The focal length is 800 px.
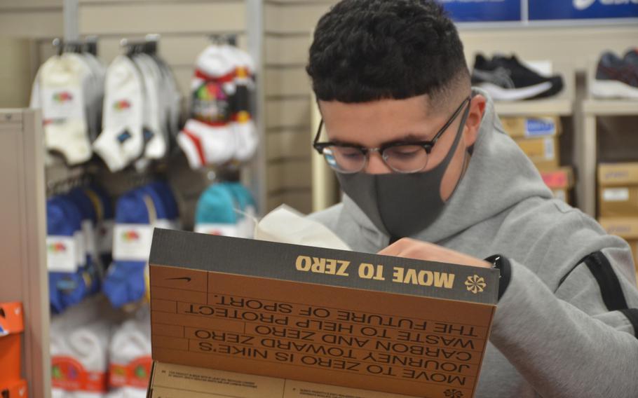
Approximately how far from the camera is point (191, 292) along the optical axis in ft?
3.06

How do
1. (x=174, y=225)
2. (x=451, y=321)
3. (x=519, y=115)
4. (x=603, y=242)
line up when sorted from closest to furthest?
(x=451, y=321), (x=603, y=242), (x=519, y=115), (x=174, y=225)

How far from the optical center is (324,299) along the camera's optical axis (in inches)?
35.3

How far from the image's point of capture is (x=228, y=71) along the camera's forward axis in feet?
12.1

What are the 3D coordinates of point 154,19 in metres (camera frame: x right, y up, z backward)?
(-0.86, 0.94, -4.17)

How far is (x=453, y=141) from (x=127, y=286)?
2.59m

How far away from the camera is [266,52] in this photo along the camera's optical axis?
13.6 feet

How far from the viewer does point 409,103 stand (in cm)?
137

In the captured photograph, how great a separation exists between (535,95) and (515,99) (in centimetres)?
8

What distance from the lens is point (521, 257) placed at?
1429 millimetres

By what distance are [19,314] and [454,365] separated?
2.76 feet

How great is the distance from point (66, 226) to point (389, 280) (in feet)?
10.0

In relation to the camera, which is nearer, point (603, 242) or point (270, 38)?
point (603, 242)

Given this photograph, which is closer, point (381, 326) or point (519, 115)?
point (381, 326)

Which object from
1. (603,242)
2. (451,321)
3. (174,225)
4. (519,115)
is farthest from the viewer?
(174,225)

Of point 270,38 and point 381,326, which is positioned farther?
point 270,38

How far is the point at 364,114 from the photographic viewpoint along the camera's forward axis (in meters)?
1.38

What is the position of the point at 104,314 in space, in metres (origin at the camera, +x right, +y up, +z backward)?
(-1.13, -0.61, -4.18)

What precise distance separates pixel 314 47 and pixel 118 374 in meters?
2.83

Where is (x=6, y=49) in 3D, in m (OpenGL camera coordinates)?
(-1.75, 0.84, -4.47)

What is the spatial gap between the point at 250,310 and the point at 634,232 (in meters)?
2.53

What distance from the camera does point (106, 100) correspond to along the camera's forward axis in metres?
3.71

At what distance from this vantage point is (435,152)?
1.41 m
